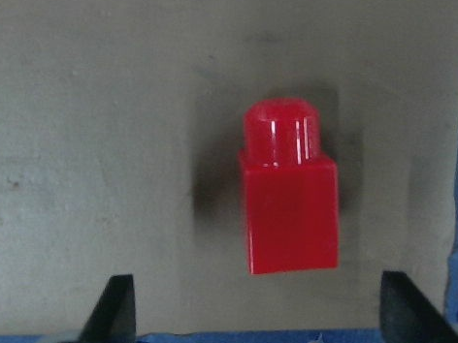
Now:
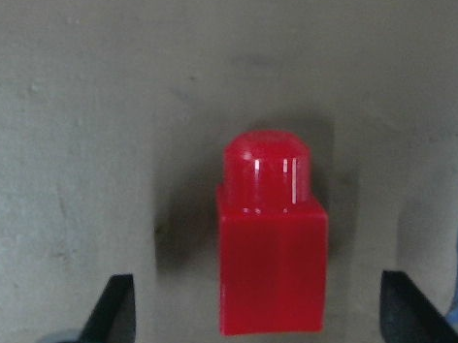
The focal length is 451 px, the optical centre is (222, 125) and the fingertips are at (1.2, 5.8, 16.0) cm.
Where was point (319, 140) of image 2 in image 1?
[327, 105]
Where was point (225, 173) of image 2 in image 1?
[245, 134]
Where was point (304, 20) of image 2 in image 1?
[306, 1]
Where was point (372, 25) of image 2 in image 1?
[367, 1]
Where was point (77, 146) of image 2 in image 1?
[114, 123]
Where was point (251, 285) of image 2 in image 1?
[273, 229]
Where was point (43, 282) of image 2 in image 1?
[90, 245]
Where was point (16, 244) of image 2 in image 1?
[65, 212]
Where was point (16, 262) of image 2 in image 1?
[65, 228]
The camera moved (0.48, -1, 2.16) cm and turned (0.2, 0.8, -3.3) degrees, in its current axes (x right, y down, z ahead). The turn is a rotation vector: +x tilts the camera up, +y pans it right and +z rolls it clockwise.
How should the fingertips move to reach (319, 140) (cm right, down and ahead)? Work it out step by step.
Same point in image 1: (327, 105)
Lens distortion: small
With the camera's turn undone = (327, 105) rotated by (-0.2, -0.8, 3.3) degrees = (321, 113)
Disparity in y = 113 - 140 = -27 px
Pixels from centre = 113 - 125 = -12 px
Depth = (focal length × move down - pixels from centre × move ahead) / disparity = (451 × (-1) - (-12) × 2.16) / (-27) = (-451 - (-25.92)) / (-27) = -425.08 / (-27) = 15.7 cm
Right of the camera = (x - centre x) × depth / focal length = (319 - 222) × 15.7 / 451 = 3.4 cm
Down from the camera = (y - centre y) × depth / focal length = (140 - 125) × 15.7 / 451 = 0.5 cm
From the fingertips = (right, down, depth) - fingertips = (3.4, 0.5, 15.7) - (1.2, 5.8, 16.0) = (2.2, -5.3, -0.3) cm
Between the fingers? no
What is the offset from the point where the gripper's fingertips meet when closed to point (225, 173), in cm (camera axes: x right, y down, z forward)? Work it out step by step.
Same point in image 1: (245, 134)
Lens distortion: small
With the camera's turn undone = (245, 134) rotated by (-0.2, -0.8, 3.3) degrees = (238, 137)
Disparity in y = 137 - 173 = -36 px
Pixels from centre = 137 - 125 = 12 px
Depth = (focal length × move down - pixels from centre × move ahead) / disparity = (451 × (-1) - 12 × 2.16) / (-36) = (-451 - 25.92) / (-36) = -476.92 / (-36) = 13.2 cm
Right of the camera = (x - centre x) × depth / focal length = (225 - 222) × 13.2 / 451 = 0.1 cm
Down from the camera = (y - centre y) × depth / focal length = (173 - 125) × 13.2 / 451 = 1.4 cm
From the fingertips = (right, down, depth) - fingertips = (0.1, 1.4, 13.2) - (1.2, 5.8, 16.0) = (-1.1, -4.4, -2.8) cm
Between the fingers? no
